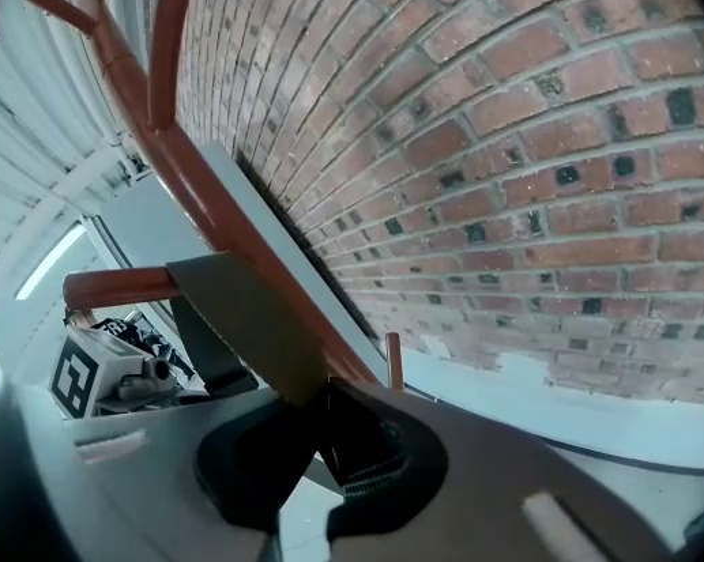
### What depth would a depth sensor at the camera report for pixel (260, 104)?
Approximately 423 mm

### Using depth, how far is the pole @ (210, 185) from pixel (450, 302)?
Approximately 551 mm

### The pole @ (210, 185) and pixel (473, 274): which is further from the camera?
Pixel (473, 274)

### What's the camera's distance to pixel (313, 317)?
Approximately 140 mm

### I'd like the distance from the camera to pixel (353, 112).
Approximately 324 mm

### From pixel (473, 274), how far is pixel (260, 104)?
Approximately 686 mm

